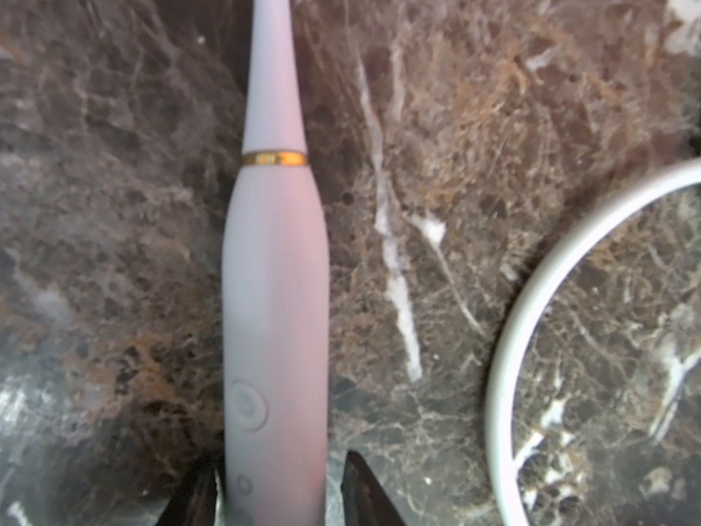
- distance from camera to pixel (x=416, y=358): 11 cm.
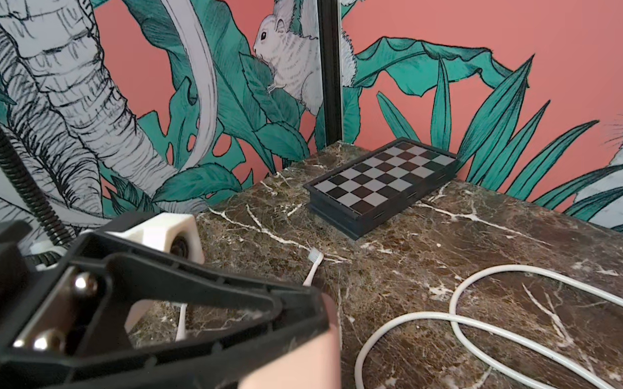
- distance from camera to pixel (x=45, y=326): 7 cm.
